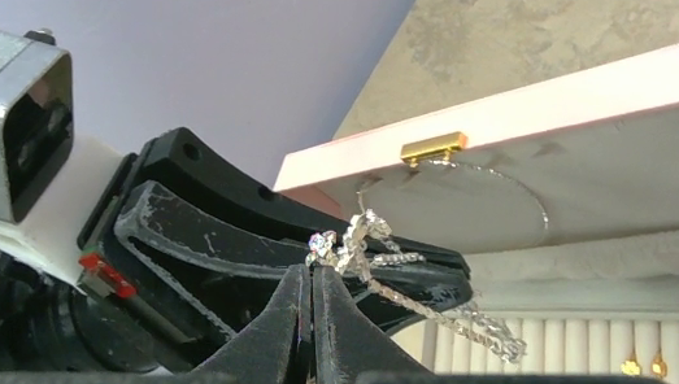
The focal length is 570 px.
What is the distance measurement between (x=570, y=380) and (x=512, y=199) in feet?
0.93

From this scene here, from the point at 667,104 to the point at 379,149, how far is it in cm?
12.8

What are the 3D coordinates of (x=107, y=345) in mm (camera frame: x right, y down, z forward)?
(-89, 59, 208)

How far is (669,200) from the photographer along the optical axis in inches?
10.79

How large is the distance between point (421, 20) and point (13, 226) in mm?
595

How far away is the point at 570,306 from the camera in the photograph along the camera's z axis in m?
0.36

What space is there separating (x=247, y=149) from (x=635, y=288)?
1.519 ft

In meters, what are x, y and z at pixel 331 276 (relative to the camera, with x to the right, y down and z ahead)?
(-0.002, 0.020, 0.131)

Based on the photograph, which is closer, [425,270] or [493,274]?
[425,270]

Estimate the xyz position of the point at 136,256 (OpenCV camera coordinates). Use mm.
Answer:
(-64, 20, 174)

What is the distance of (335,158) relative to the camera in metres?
0.31

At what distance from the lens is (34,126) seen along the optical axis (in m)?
0.15

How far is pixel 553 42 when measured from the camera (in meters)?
0.54

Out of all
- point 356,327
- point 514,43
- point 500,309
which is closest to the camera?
point 356,327

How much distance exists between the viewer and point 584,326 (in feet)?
1.18

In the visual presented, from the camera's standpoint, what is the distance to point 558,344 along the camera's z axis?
0.37 m

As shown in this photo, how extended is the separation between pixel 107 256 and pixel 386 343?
4.40 inches

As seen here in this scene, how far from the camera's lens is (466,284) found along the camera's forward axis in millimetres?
205

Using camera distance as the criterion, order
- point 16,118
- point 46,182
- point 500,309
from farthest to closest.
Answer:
point 500,309, point 46,182, point 16,118

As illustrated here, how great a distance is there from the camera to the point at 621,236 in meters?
0.31

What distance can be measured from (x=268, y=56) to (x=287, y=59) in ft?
0.08

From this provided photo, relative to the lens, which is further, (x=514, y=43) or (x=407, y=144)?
(x=514, y=43)
